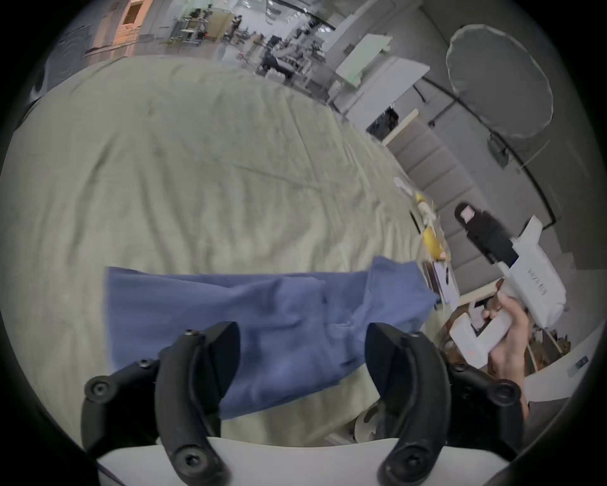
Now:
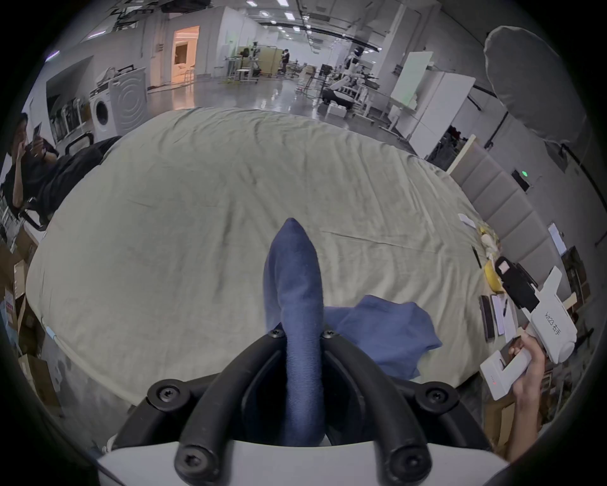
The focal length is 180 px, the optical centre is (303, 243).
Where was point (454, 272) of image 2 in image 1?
[394, 230]
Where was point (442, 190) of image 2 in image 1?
[377, 154]
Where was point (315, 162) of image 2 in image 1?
[233, 100]
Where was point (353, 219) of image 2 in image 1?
[270, 155]
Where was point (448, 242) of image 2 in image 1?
[384, 200]
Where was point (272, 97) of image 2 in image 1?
[210, 60]
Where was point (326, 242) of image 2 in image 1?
[228, 175]
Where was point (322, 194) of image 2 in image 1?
[233, 127]
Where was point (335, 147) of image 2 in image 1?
[261, 93]
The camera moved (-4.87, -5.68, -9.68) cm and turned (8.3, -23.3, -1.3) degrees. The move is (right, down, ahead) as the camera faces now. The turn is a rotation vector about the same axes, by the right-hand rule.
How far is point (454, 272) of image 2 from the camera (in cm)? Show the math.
Same point in image 1: (394, 230)
Lens distortion: too large to triangulate
Estimated depth ≈ 41.5 cm
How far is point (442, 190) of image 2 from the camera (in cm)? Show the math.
Same point in image 1: (377, 154)
Lens distortion: too large to triangulate
Estimated depth ≈ 72.9 cm
